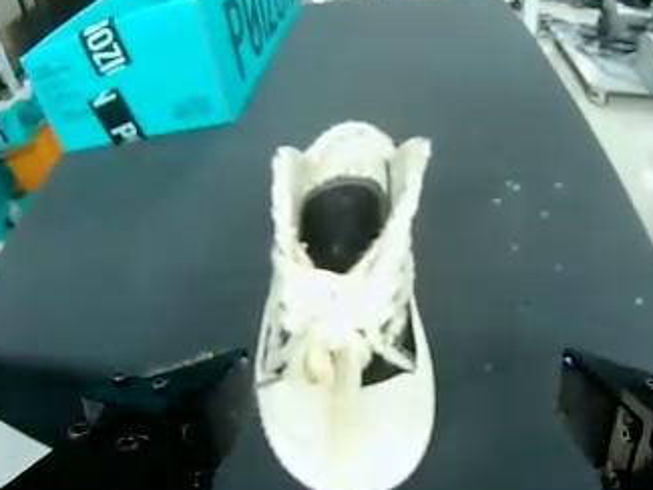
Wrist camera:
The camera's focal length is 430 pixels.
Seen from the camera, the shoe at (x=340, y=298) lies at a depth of 7.5 in.
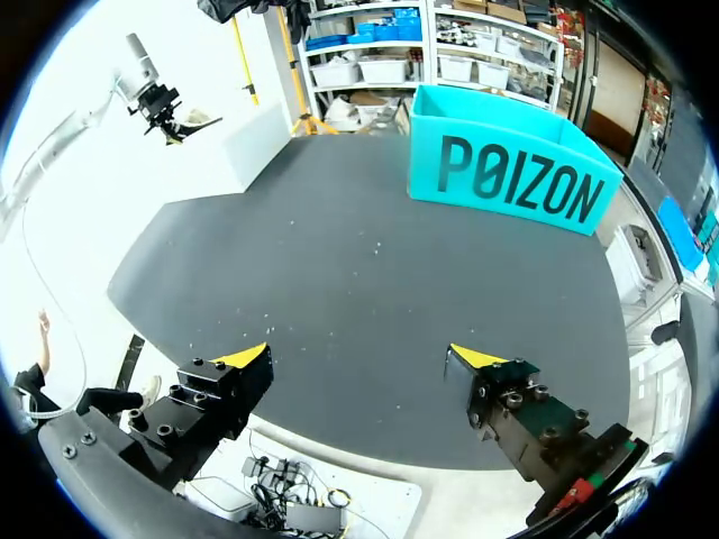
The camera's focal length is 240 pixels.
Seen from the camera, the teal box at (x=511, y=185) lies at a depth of 12.1 in.
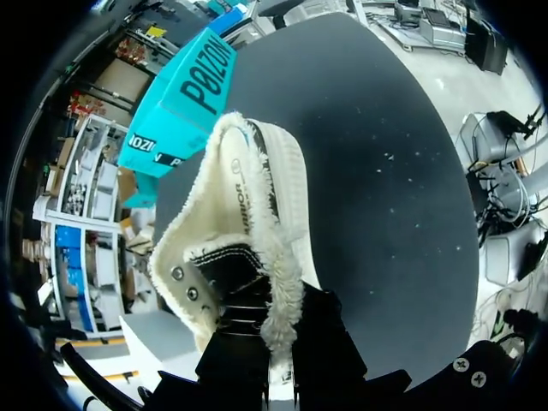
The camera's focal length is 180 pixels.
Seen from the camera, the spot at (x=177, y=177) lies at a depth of 15.8 in.
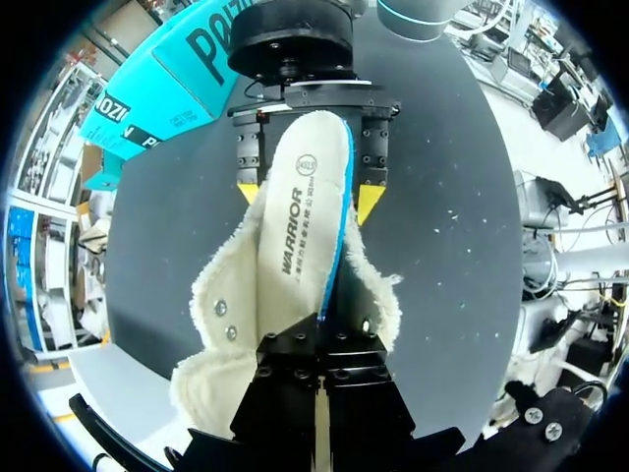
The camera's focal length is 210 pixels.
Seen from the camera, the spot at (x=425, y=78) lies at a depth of 7.5 in.
